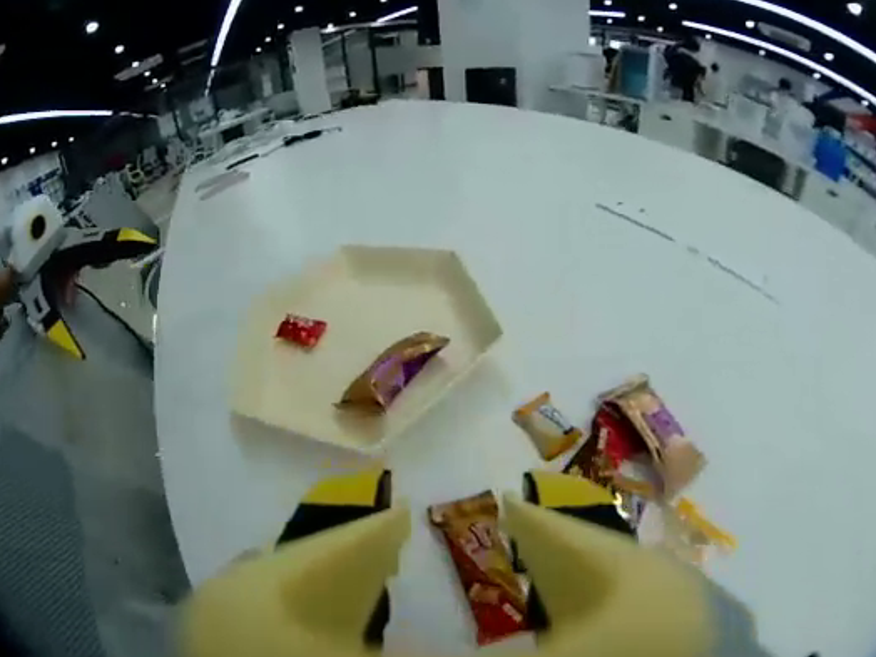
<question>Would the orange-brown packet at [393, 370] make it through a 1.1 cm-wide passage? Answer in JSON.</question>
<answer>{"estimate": false}</answer>
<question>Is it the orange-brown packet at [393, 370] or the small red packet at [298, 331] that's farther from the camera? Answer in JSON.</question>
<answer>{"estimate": "small red packet"}</answer>
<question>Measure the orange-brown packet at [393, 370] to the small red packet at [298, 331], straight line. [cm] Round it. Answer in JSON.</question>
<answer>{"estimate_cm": 10}</answer>
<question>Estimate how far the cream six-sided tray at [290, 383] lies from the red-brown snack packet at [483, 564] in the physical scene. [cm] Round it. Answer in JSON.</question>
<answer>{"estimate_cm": 19}</answer>
